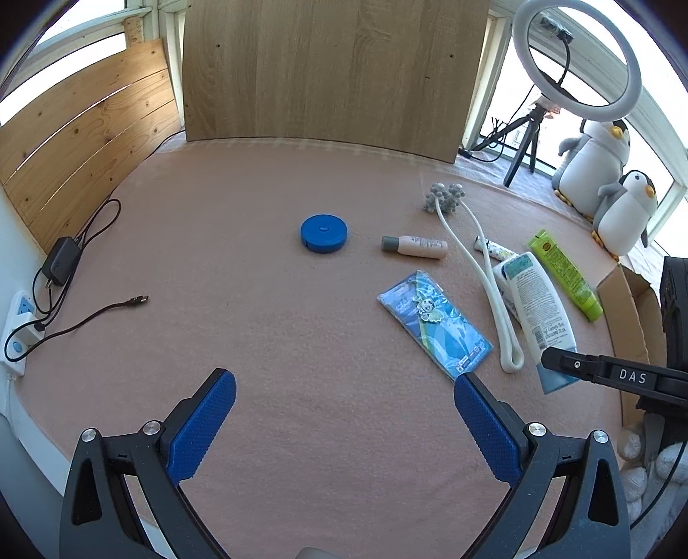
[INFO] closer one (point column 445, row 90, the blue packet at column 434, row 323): the blue packet at column 434, row 323
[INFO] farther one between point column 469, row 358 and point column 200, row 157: point column 200, row 157
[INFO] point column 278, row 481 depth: 15.5 cm
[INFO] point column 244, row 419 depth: 17.9 cm
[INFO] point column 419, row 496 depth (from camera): 15.4 cm
